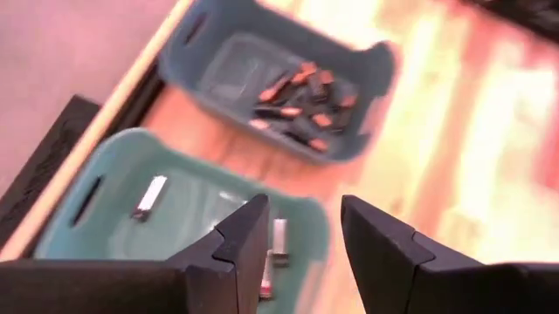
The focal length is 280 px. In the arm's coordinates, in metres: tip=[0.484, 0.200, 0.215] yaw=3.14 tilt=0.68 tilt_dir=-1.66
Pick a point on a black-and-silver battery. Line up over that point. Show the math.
Black-and-silver battery: at (280, 221)
Spot straight below the gripper: (280, 238)
Offset right in the image ≈ 0.000 m
Offset up in the image ≈ 0.017 m
Image right, in the arm's axes = (cos(yaw), sin(yaw)) = (cos(3.14), sin(3.14)) = (-1.000, 0.002)
Image up, in the arm's axes = (-sin(yaw), cos(yaw)) = (-0.002, -1.000)
Move = offset right × image right + offset up × image up = 0.000 × (-1.000, 0.002) + 0.017 × (-0.002, -1.000) = (0.000, -0.017) m
Target = tip + move = (0.484, 0.200) + (0.000, -0.017) = (0.484, 0.183) m
Distance to move = √(0.000² + (-0.017)²) = 0.017 m
Already lined up (within 0.02 m)? 0.017 < 0.02, so yes
